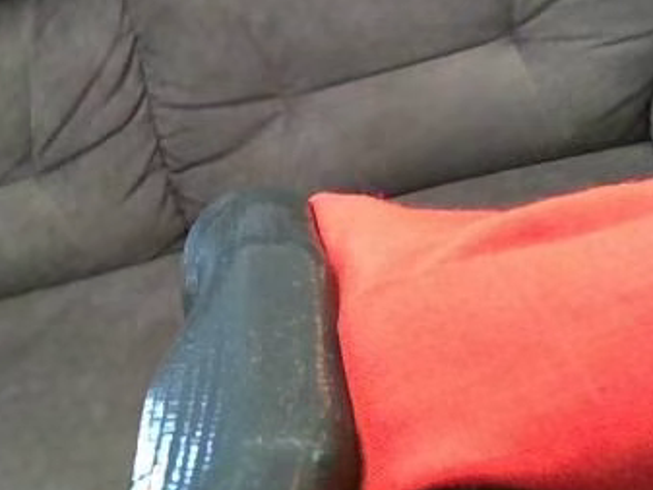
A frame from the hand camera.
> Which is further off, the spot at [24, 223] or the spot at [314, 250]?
The spot at [24, 223]
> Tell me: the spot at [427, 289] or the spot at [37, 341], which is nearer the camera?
The spot at [427, 289]
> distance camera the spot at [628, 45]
72.6cm
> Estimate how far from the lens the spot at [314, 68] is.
76.2cm
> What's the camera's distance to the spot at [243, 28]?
76.1cm
